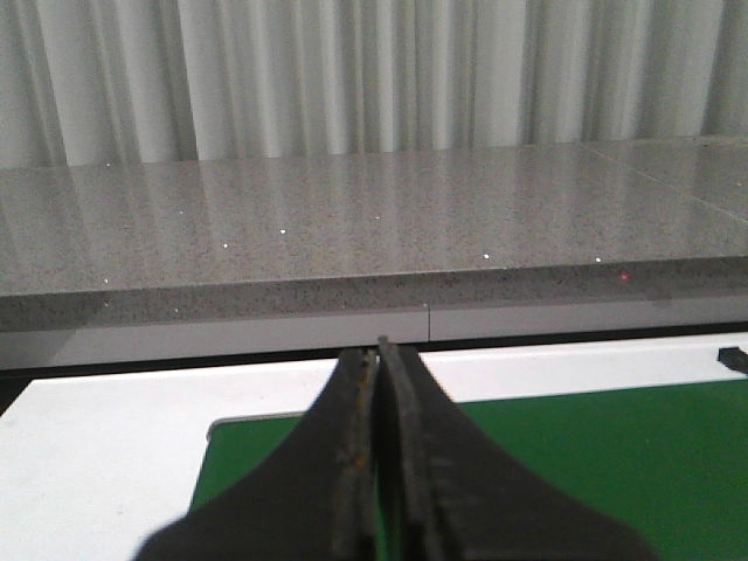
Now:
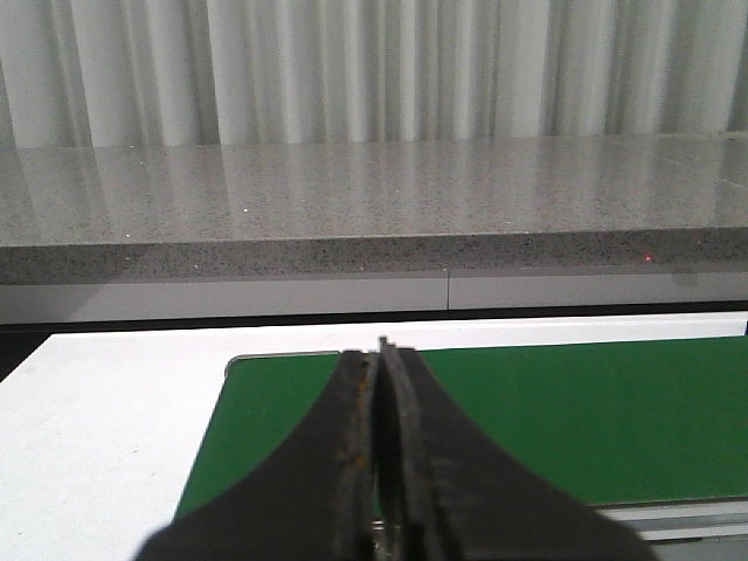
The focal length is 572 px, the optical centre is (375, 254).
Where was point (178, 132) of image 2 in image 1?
[154, 150]
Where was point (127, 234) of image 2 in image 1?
[106, 278]
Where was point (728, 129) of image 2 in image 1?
[702, 132]
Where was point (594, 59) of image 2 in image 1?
[570, 68]
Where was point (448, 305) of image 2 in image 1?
[429, 337]
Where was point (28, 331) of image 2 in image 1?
[9, 377]
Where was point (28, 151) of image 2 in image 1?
[4, 173]
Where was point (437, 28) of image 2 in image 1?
[414, 40]
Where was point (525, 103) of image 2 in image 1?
[503, 113]
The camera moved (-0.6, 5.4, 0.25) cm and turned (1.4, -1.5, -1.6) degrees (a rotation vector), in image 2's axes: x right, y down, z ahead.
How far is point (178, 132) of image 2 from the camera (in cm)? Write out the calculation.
In image 1: (154, 150)
Lens distortion: small
With the camera's turn undone = (154, 150) rotated by (-1.4, 1.5, 1.6) degrees = (175, 159)
Shift in y = 159 - 132 = 27 px
Pixels from centre = 159 - 254 = -95 px
Depth = (focal length * move down - pixels from centre * move ahead) / shift = (572 * 5.4 - (-95) * 0.25) / 27 = (3088.8 - (-23.75)) / 27 = 3112.55 / 27 = 115.3 cm
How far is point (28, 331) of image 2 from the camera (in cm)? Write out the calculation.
In image 1: (9, 377)
Lens distortion: small
With the camera's turn undone = (9, 377) rotated by (-1.4, 1.5, 1.6) degrees = (24, 380)
Shift in y = 380 - 331 = 49 px
Pixels from centre = 380 - 254 = 126 px
Depth = (focal length * move down - pixels from centre * move ahead) / shift = (572 * 5.4 - 126 * 0.25) / 49 = (3088.8 - 31.5) / 49 = 3057.3 / 49 = 62.4 cm
